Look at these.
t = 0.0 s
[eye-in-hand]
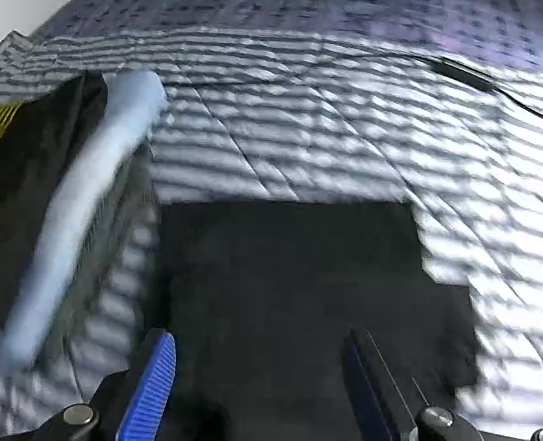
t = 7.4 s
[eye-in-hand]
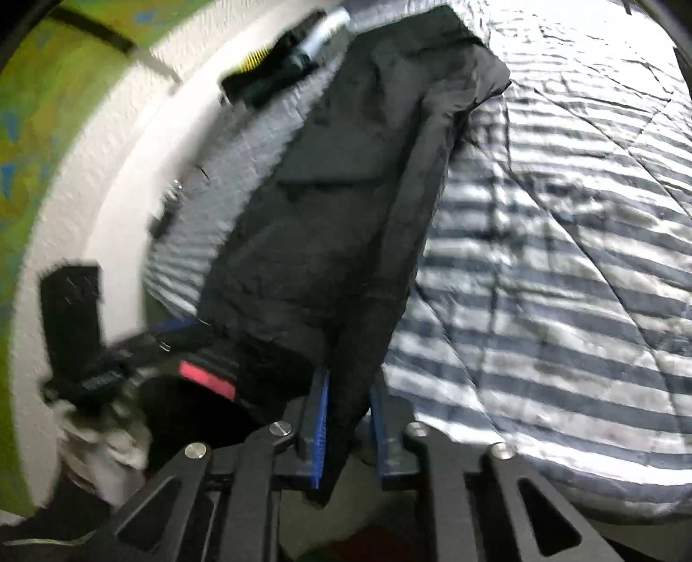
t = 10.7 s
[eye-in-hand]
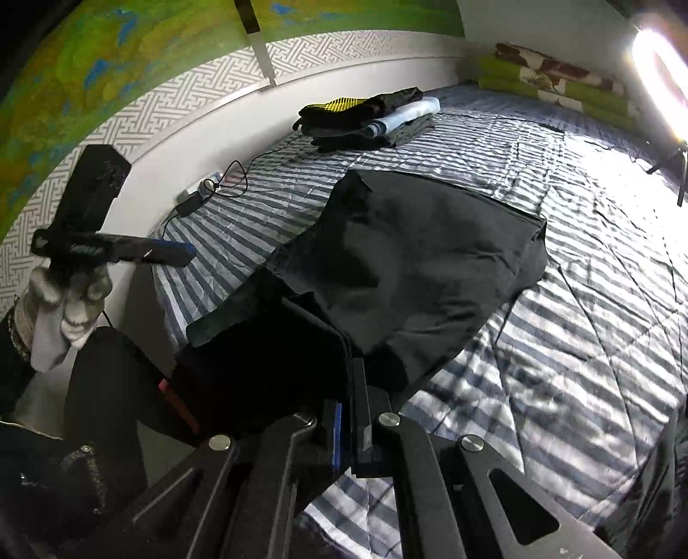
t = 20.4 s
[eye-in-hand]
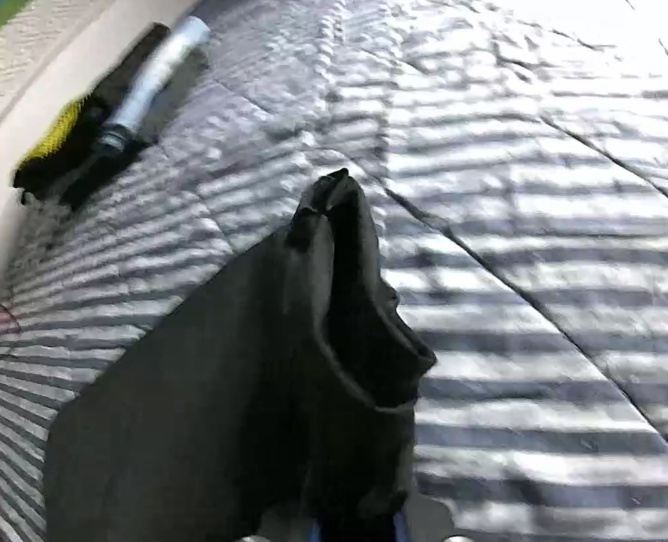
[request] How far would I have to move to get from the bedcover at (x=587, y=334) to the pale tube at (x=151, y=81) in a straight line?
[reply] Best guess: 22 inches.
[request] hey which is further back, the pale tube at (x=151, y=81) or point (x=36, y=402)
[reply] The more distant is the pale tube at (x=151, y=81).
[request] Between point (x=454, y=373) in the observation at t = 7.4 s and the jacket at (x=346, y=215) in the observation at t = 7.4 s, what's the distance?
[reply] approx 5 inches
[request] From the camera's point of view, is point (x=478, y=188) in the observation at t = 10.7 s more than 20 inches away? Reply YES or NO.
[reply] NO
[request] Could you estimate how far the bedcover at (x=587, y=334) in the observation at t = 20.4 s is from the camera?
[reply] Its depth is about 6 inches.
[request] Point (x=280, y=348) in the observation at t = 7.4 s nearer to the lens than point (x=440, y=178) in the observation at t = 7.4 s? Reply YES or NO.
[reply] NO
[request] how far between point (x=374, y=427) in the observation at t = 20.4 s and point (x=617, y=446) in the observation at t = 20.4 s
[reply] Roughly 5 inches in a straight line.
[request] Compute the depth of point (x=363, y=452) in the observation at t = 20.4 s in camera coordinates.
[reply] The depth is 3 inches.
